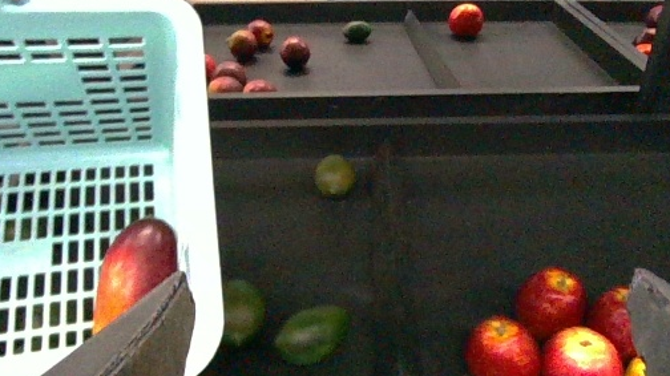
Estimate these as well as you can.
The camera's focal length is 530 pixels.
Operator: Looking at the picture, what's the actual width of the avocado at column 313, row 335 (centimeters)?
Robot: approx. 5.8 centimeters
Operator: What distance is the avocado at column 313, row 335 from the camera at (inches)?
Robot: approx. 22.5 inches
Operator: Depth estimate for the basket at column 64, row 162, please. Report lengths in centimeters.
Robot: approx. 51.2 centimeters
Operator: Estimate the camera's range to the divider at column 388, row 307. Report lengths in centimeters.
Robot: approx. 64.3 centimeters
